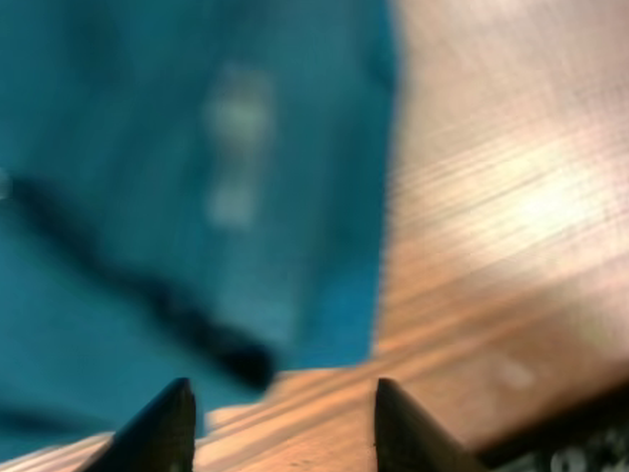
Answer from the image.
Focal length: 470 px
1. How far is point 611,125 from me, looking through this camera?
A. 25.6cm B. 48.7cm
A
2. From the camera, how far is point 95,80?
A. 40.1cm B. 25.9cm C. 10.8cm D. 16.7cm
D
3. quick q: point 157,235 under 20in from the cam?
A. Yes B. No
A
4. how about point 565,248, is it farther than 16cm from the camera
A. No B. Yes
B
